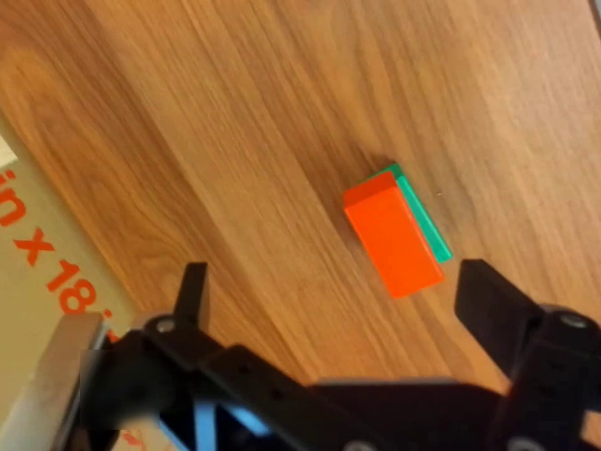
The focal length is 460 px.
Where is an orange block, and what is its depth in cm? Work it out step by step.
Pixel: (395, 240)
Opposite edges: (363, 182), (418, 290)
Size in the image = sqrt((418 - 363)^2 + (290 - 182)^2) = 121 px
Physical size ≈ 7.2 cm
Distance from the camera = focal length * physical size / size in the image = 460 * 7.2 / 121 = 27.4 cm
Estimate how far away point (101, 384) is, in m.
0.103
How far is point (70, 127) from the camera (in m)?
0.332
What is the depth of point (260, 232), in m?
0.337
